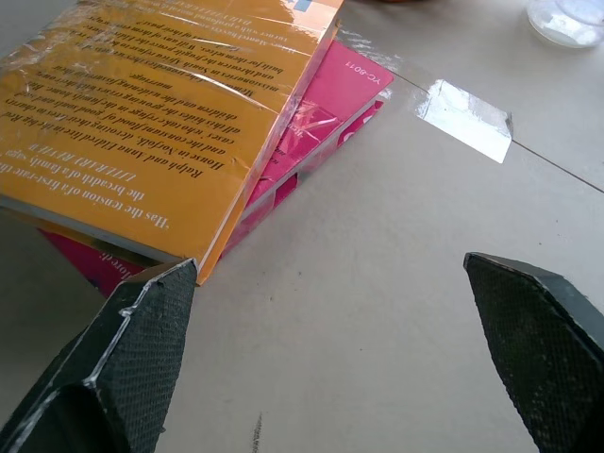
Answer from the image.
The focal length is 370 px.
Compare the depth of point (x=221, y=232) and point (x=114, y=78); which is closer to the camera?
point (x=221, y=232)
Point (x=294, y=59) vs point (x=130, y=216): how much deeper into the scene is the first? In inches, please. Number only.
2.2
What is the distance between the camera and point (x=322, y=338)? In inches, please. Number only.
6.8
